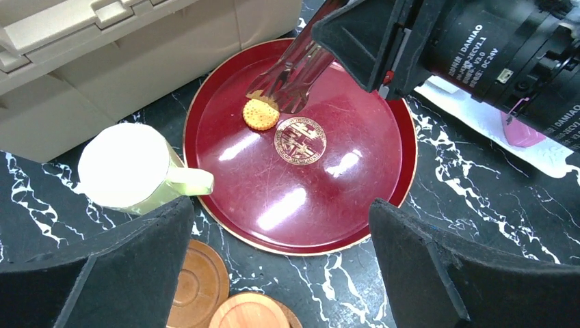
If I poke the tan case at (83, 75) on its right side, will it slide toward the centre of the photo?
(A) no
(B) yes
(A)
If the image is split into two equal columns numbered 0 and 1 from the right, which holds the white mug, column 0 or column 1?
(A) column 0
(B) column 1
(B)
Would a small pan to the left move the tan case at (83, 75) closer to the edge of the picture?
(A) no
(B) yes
(A)
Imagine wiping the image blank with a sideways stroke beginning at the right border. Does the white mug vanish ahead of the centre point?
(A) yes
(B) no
(B)
